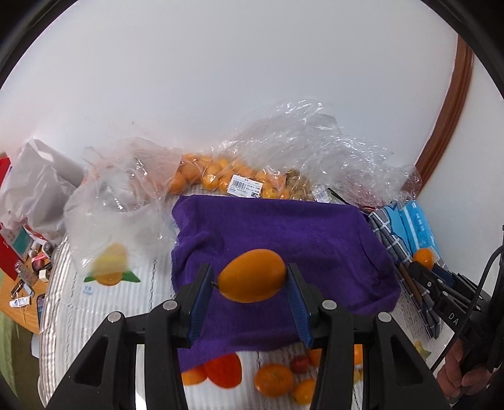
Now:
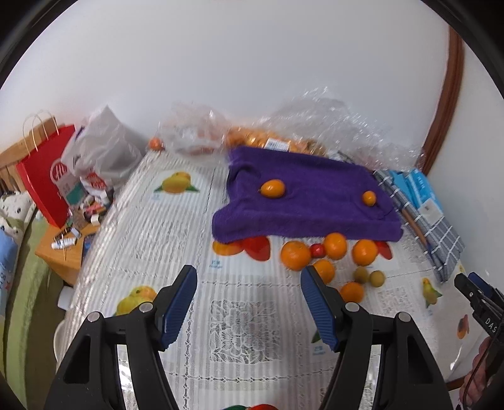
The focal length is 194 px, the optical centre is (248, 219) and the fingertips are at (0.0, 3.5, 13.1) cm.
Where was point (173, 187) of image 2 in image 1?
[106, 275]
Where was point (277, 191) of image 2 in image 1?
[247, 283]
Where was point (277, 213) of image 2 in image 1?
[248, 334]
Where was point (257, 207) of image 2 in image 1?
[221, 333]
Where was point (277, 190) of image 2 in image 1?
[246, 282]
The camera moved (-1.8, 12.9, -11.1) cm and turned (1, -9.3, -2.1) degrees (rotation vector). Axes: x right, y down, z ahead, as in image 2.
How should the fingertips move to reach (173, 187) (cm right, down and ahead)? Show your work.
In image 1: (106, 275)
Lens distortion: too large to triangulate
Estimated depth ≈ 34.0 cm
Right of the camera ≈ -14.1 cm
Down from the camera ≈ -6.0 cm
From the fingertips = (right, down, depth) − fingertips = (-14.1, -6.0, 34.0) − (0.0, 3.5, 13.1) = (-14.1, -9.5, 20.9) cm
Between the fingers? no
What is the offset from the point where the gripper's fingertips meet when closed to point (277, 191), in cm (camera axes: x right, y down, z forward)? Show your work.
In image 1: (247, 283)
Lens distortion: small
With the camera's turn undone = (247, 283) rotated by (-1, 9.3, 2.1) degrees = (276, 288)
Parallax in y = 288 − 191 = 97 px
Pixels from centre = 288 − 219 = 69 px
Depth = (focal length × move down − pixels from centre × move ahead) ÷ parallax = (194 × 12.9 − 69 × (-11.1)) ÷ 97 = (2502.6 − (-765.9)) ÷ 97 = 3268.5 ÷ 97 = 33.7 cm
Right of the camera = (x − centre x) × depth ÷ focal length = (277 − 248) × 33.7 ÷ 194 = 5.0 cm
Down from the camera = (y − centre y) × depth ÷ focal length = (191 − 219) × 33.7 ÷ 194 = -4.9 cm
From the fingertips = (right, down, depth) − fingertips = (5.0, -4.9, 33.7) − (0.0, 3.5, 13.1) = (5.0, -8.4, 20.6) cm
Between the fingers? no
